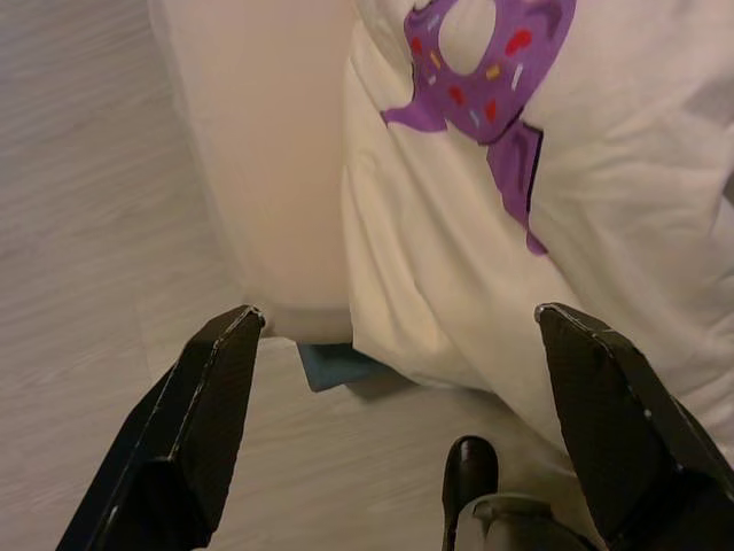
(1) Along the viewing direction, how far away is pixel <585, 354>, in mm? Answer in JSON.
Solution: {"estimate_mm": 91}
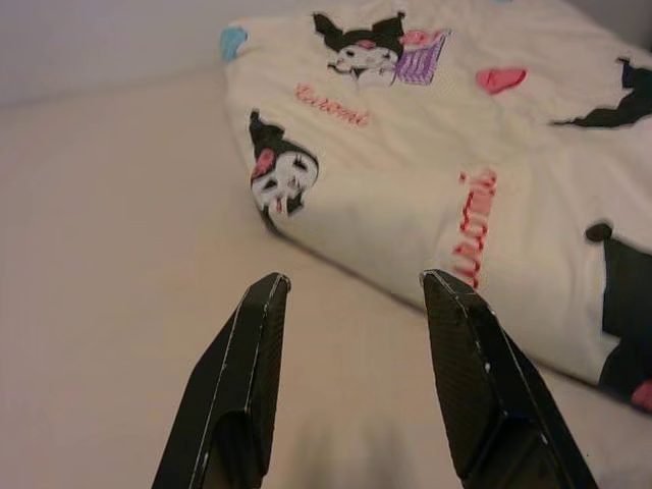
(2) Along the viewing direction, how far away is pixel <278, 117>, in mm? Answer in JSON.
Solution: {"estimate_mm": 583}
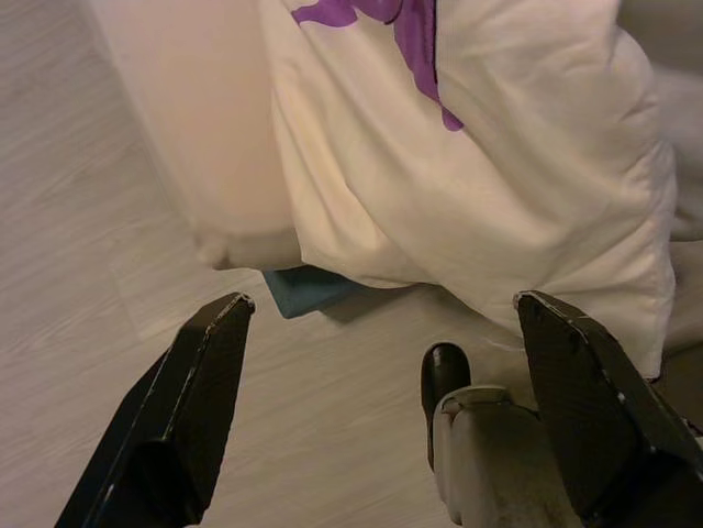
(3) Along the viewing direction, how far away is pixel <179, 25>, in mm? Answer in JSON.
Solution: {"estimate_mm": 326}
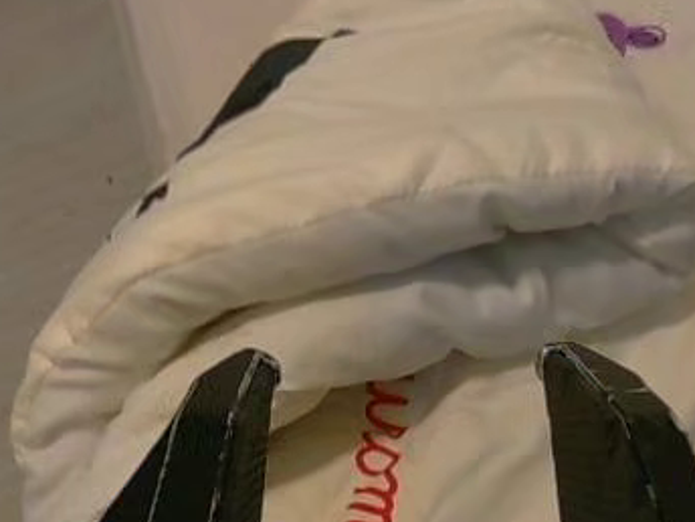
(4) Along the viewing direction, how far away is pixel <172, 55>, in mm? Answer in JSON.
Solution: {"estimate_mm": 649}
